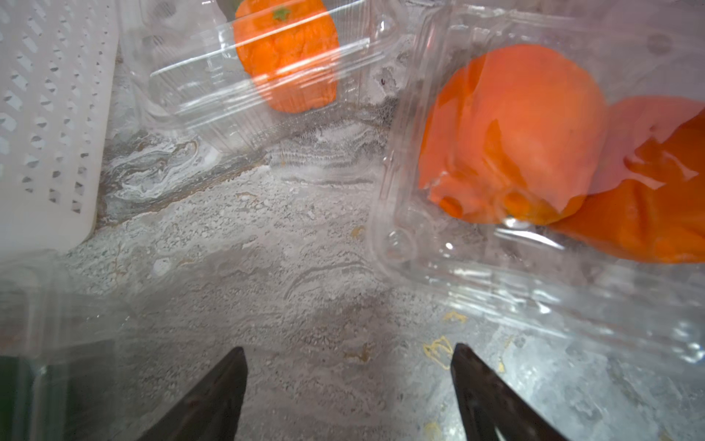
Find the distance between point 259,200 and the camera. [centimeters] Around 15.9 centimeters.
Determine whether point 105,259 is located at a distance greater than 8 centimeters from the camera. Yes.
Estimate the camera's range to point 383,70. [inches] Around 7.2 inches.
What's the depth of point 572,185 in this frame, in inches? Around 3.9 inches.
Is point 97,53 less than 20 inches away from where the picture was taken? Yes.
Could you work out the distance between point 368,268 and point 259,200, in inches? Around 3.2 inches.
